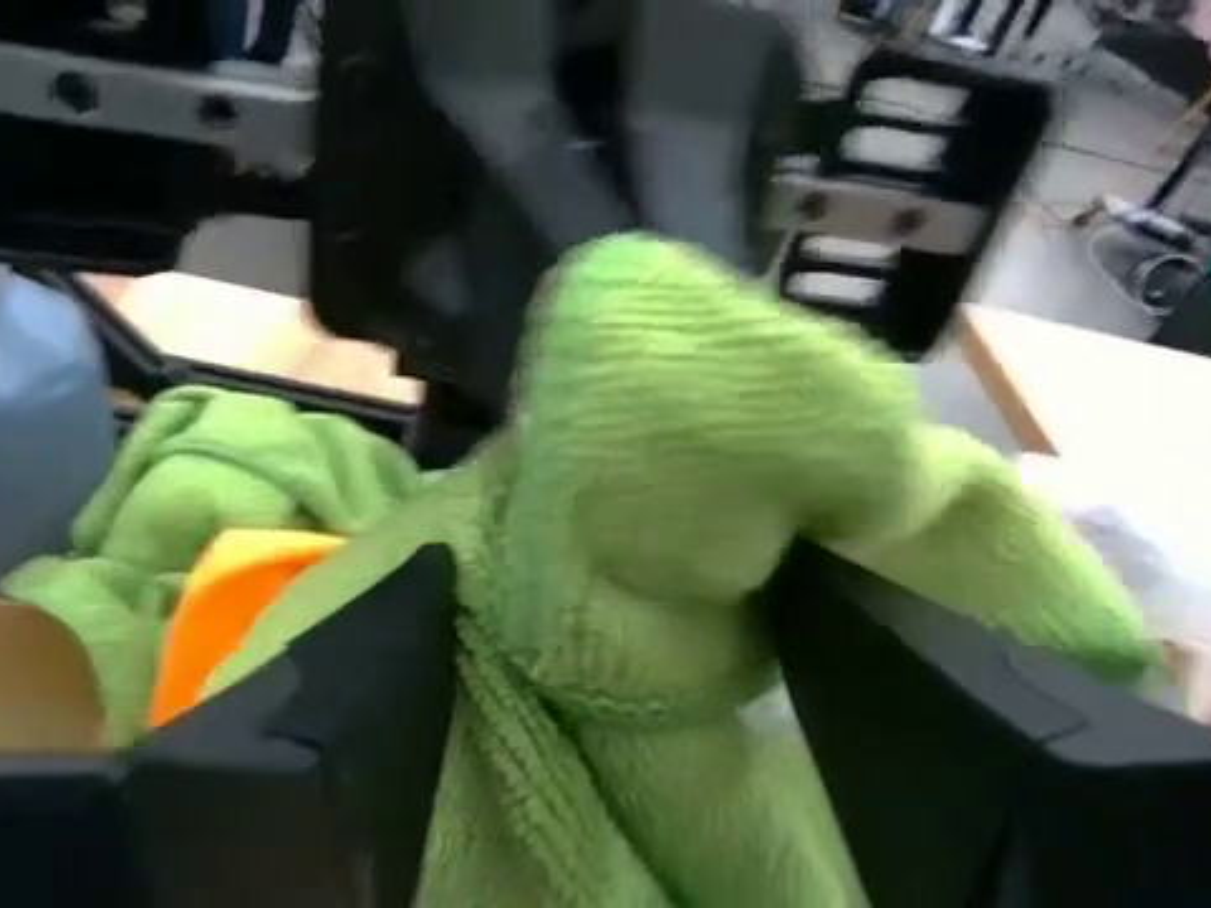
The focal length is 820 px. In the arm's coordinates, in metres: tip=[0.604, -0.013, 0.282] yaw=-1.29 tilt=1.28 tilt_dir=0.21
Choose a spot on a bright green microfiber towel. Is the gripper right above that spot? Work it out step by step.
Bright green microfiber towel: pixel (664, 480)
Spot straight below the gripper: (611, 589)
Offset right in the image ≈ -0.004 m
Offset up in the image ≈ -0.012 m, after correcting for the viewing angle (in raw pixels, the point is above the landing spot)
Image right, in the arm's axes = (cos(yaw), sin(yaw)) = (cos(-1.29), sin(-1.29)) = (0.277, -0.961)
Image up, in the arm's axes = (-sin(yaw), cos(yaw)) = (0.961, 0.277)
Move = offset right × image right + offset up × image up = -0.004 × (0.277, -0.961) + (-0.012) × (0.961, 0.277) = (-0.013, 0.001) m
Goal = tip + move = (0.604, -0.013) + (-0.013, 0.001) = (0.591, -0.012) m
Length of the move = √((-0.013)² + 0.001²) = 0.013 m
Lined up (within 0.02 m)? 0.013 < 0.02, so yes
